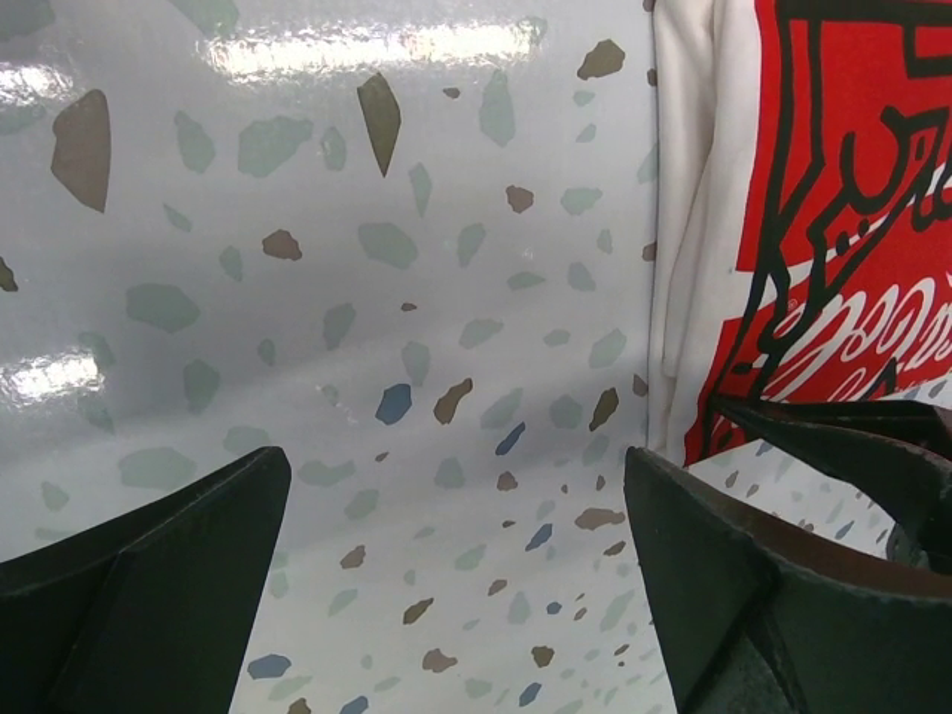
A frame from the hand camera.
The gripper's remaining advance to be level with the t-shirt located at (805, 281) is 9.8 centimeters.
